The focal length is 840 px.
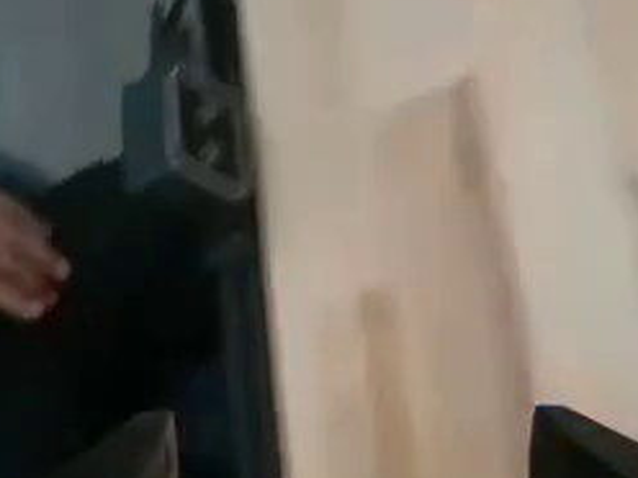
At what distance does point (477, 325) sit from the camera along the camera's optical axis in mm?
290

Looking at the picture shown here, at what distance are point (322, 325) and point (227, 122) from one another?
0.326 ft

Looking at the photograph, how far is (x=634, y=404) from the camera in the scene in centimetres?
25.7

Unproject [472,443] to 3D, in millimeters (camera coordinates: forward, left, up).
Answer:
(278, -51, -69)

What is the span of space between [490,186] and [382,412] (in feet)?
0.295

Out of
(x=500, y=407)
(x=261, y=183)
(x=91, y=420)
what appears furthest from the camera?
(x=91, y=420)

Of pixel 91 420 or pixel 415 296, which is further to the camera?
pixel 91 420

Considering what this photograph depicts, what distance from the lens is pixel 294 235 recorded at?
34.0 cm

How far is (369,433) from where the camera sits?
298 mm

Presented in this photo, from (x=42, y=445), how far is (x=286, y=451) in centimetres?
28.0

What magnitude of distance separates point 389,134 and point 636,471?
0.255 meters

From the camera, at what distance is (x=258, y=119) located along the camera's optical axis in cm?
36.9

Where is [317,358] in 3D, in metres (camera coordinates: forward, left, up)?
(0.318, 0.001, -0.046)

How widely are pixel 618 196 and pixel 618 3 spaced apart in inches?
2.79

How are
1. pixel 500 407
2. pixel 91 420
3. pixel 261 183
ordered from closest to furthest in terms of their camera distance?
pixel 500 407 < pixel 261 183 < pixel 91 420

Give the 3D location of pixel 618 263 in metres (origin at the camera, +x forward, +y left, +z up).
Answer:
(0.272, -0.096, -0.008)

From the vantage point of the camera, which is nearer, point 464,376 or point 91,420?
point 464,376

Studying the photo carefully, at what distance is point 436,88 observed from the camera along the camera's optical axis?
12.87 inches

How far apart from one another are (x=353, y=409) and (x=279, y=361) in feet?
0.130

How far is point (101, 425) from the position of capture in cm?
55.2

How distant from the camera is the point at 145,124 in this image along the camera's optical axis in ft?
1.117

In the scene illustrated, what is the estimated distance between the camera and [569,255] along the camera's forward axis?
28.1cm
